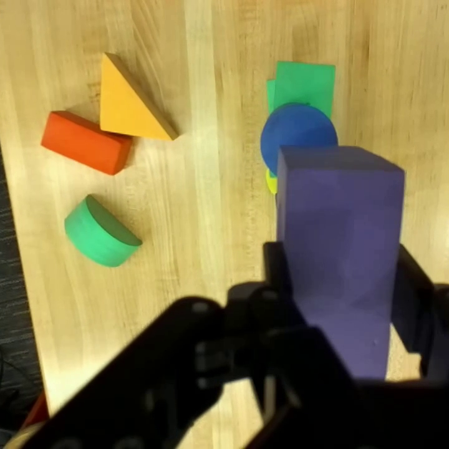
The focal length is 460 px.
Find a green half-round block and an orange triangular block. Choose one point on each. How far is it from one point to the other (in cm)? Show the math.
Green half-round block: pixel (106, 242), depth ≈ 47.8 cm
Orange triangular block: pixel (131, 117), depth ≈ 44.6 cm
Difference across the image ≈ 12.8 cm
Depth difference = 47.8 - 44.6 = 3.2 cm
Distance = √(difference across the image² + depth difference²) = √(12.8² + 3.2²) = 13.2 cm
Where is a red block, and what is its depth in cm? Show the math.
Location: (75, 138)
Edges: (78, 161), (94, 123)
Apparent size = √((94 - 78)² + (161 - 123)²) = 41 px
Actual size ≈ 4.2 cm
Depth = focal length × actual size / apparent size = 460 × 4.2 / 41 = 47.1 cm
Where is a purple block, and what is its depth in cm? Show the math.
Location: (342, 186)
Edges: (286, 258), (395, 264)
Apparent size = √((395 - 286)² + (264 - 258)²) = 109 px
Actual size ≈ 3.8 cm
Depth = focal length × actual size / apparent size = 460 × 3.8 / 109 = 16.0 cm
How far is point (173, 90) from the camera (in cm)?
47.5
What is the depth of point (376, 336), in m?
0.164
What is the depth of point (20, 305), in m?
1.437
